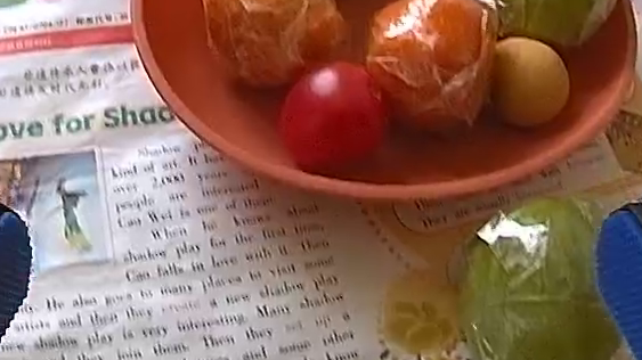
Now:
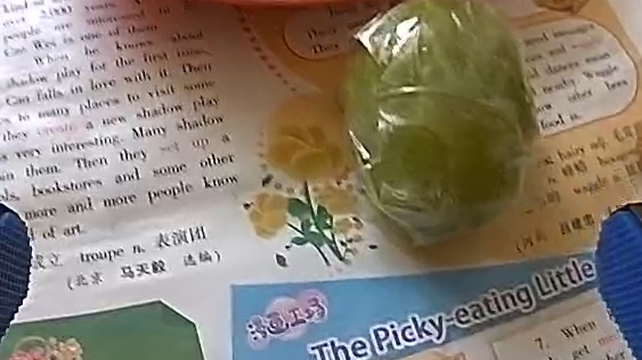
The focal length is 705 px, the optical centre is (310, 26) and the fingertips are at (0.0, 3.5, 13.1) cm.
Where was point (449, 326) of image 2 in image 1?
out of view
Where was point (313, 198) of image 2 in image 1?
out of view
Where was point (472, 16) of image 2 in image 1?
[586, 215]
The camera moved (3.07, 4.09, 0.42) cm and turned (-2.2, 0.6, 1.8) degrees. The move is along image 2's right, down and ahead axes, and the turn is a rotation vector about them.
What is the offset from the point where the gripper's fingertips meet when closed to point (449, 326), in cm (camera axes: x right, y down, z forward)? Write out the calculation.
Same point in image 1: out of view, so can't triangulate
Estimated depth ~ 14.8 cm
Right of the camera ~ 3.2 cm
Down from the camera ~ 6.9 cm
From the fingertips = (right, down, depth) - fingertips = (3.2, 6.9, 14.8) - (0.0, 3.5, 13.1) = (3.2, 3.4, 1.7) cm
Would the fingertips close on that exact spot? no
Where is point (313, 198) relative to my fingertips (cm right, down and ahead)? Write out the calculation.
Same point in image 1: out of view, so can't triangulate
Estimated depth ~ 16.5 cm
Right of the camera = (x - centre x) * depth / focal length = (313 - 310) * 16.5 / 705 = 0.1 cm
Down from the camera = (y - centre y) * depth / focal length = (198 - 26) * 16.5 / 705 = 4.0 cm
From the fingertips = (right, down, depth) - fingertips = (0.1, 4.0, 16.5) - (0.0, 3.5, 13.1) = (0.1, 0.5, 3.4) cm
Would the fingertips close on that exact spot? no
